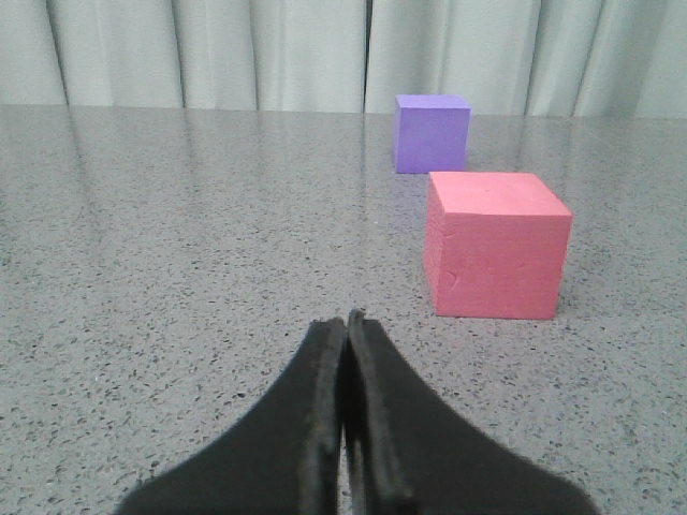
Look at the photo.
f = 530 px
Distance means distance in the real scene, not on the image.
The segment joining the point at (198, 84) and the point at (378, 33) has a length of 0.23 m.
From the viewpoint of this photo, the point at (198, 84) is 0.67 m away.
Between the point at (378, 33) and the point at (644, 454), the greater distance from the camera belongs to the point at (378, 33).
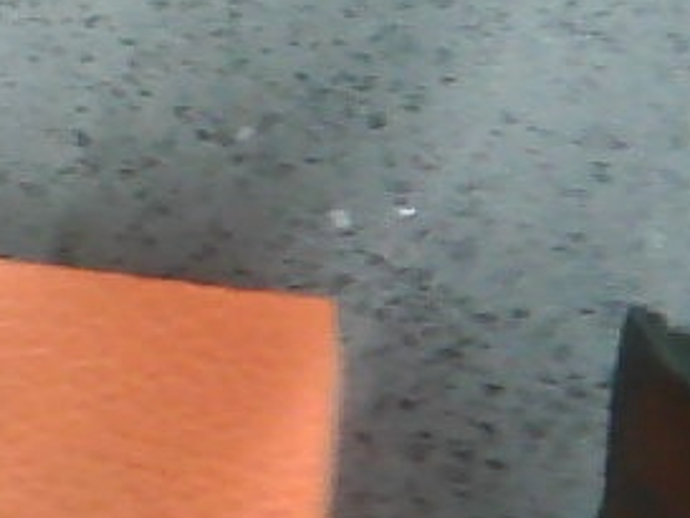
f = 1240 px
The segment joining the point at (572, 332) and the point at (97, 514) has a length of 0.10 m.
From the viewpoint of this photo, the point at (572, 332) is 0.22 m away.
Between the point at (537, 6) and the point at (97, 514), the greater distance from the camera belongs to the point at (537, 6).
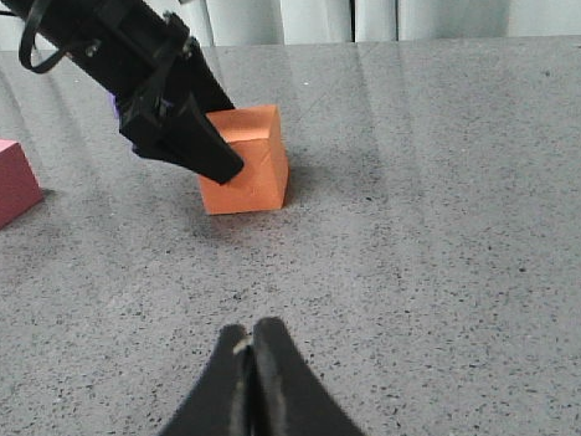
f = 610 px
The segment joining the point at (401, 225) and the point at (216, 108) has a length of 0.17 m.
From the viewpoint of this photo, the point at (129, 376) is 0.33 m away.
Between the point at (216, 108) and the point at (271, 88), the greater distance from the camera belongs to the point at (271, 88).
